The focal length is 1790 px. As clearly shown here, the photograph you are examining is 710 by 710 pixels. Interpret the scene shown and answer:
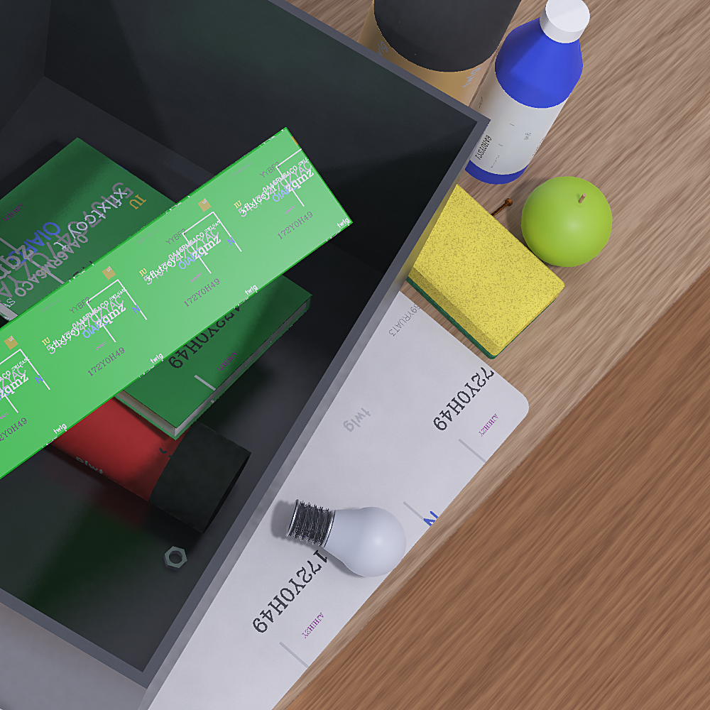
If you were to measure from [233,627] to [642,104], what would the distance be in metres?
0.53

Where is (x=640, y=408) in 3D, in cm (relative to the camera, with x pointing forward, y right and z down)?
(203.2, 32.3, 6.1)

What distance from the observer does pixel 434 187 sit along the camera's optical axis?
114.5cm

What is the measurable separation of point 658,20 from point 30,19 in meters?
0.51

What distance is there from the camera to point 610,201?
1.33 metres

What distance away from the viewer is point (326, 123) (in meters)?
1.15

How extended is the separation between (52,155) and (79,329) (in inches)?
14.22

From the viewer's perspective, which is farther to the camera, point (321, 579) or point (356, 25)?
point (356, 25)

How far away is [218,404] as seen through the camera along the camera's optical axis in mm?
1196

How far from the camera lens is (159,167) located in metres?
1.26

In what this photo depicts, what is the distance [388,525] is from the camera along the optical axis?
1.14m

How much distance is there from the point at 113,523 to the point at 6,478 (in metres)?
0.07

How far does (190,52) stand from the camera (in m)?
1.16

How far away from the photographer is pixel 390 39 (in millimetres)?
1155

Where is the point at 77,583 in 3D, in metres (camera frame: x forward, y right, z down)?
(1.128, -0.174, 0.144)

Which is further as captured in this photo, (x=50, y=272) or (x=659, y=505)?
(x=659, y=505)

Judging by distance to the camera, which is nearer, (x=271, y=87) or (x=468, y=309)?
(x=271, y=87)
